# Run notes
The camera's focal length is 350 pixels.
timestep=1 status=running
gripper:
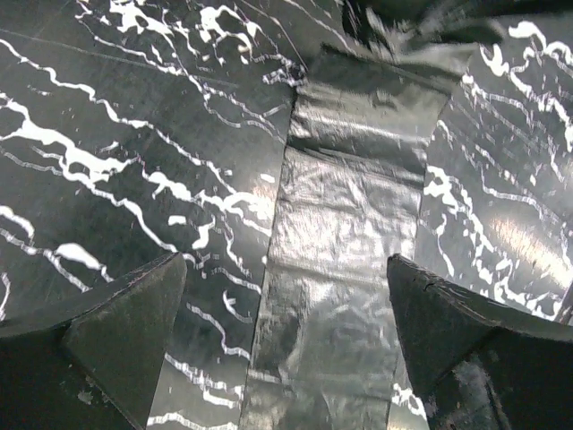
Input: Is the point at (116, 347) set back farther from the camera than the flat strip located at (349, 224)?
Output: No
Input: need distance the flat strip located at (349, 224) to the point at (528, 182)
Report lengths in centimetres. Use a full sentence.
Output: The distance of the flat strip located at (349, 224) from the point at (528, 182) is about 18.1 centimeters.
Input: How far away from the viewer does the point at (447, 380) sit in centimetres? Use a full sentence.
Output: By my estimate, the point at (447, 380) is 9.3 centimeters from the camera.
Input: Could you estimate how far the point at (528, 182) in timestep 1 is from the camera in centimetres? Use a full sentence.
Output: Relative to the camera, the point at (528, 182) in timestep 1 sits at a depth of 31.3 centimeters.
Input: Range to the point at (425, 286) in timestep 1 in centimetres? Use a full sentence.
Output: The range from the camera to the point at (425, 286) in timestep 1 is 10.8 centimeters.
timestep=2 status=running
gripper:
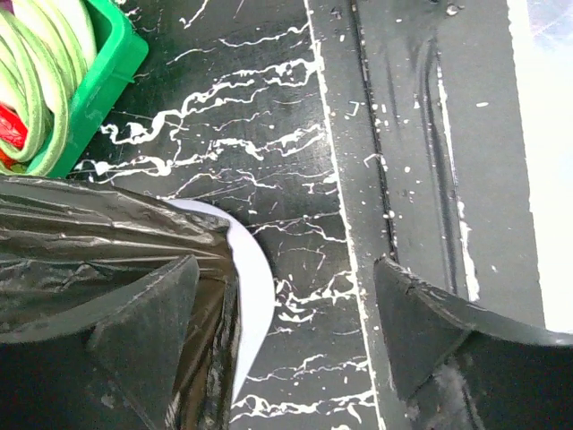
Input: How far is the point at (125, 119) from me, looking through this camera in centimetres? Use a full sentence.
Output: By my estimate, the point at (125, 119) is 37.2 centimeters from the camera.
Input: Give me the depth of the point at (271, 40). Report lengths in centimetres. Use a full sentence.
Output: From the lens, the point at (271, 40) is about 32.8 centimeters away.
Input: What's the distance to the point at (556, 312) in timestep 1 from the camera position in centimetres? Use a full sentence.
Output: Looking through the camera, the point at (556, 312) in timestep 1 is about 31.9 centimeters away.
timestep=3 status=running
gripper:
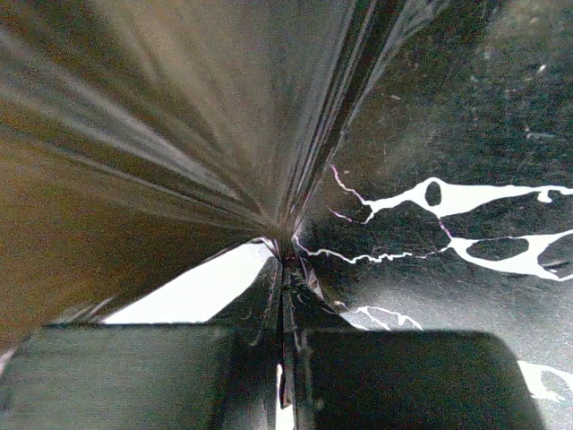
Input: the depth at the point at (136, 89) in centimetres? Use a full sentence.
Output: In this image, the depth of the point at (136, 89) is roughly 12.3 centimeters.
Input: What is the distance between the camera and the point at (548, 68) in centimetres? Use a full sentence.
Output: The depth at the point at (548, 68) is 6.1 centimeters.
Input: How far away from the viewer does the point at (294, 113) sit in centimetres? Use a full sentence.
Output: Looking through the camera, the point at (294, 113) is about 10.7 centimeters away.
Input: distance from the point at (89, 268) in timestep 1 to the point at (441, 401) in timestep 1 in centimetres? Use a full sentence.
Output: The vector from the point at (89, 268) in timestep 1 to the point at (441, 401) in timestep 1 has a length of 21.2 centimeters.
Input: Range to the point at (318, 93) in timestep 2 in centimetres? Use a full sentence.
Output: The point at (318, 93) in timestep 2 has a depth from the camera of 32.7 centimeters.
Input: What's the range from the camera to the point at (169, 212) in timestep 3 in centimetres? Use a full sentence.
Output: The distance from the camera to the point at (169, 212) in timestep 3 is 14.8 centimeters.
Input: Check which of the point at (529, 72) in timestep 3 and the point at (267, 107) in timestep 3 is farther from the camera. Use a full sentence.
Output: Measured from the camera, the farther of the point at (529, 72) in timestep 3 and the point at (267, 107) in timestep 3 is the point at (267, 107) in timestep 3.
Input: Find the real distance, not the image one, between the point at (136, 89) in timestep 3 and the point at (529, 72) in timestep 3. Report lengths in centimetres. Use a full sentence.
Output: The 3D distance between the point at (136, 89) in timestep 3 and the point at (529, 72) in timestep 3 comes to 11.6 centimeters.
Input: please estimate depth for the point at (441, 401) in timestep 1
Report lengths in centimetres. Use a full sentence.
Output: In camera coordinates, the point at (441, 401) in timestep 1 has a depth of 9.6 centimeters.
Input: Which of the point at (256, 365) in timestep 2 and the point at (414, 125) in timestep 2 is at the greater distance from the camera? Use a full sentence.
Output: Looking at the point at (256, 365) in timestep 2 and the point at (414, 125) in timestep 2, the one further back is the point at (256, 365) in timestep 2.
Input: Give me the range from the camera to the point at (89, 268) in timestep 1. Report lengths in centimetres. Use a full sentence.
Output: From the lens, the point at (89, 268) in timestep 1 is about 22.2 centimeters away.
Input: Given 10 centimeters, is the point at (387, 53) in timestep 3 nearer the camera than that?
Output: Yes
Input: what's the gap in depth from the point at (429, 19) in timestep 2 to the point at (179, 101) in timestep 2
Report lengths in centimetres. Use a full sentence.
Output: The additional distance from the camera to the point at (179, 101) in timestep 2, beyond the point at (429, 19) in timestep 2, is 6.2 centimeters.
